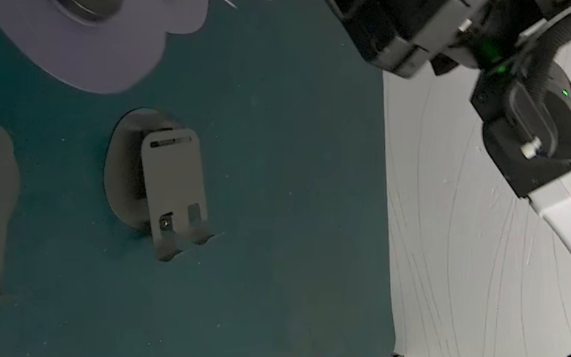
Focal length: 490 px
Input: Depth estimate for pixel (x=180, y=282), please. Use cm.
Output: 41.1 centimetres.
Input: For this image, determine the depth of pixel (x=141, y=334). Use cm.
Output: 37.8 centimetres.
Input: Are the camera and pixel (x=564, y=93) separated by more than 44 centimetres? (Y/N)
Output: N.
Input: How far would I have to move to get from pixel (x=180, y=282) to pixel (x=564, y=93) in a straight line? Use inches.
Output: 12.1 inches.
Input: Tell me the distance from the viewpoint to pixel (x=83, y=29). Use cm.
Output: 34.8 centimetres.
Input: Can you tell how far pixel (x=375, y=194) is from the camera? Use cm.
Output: 77.4 centimetres.
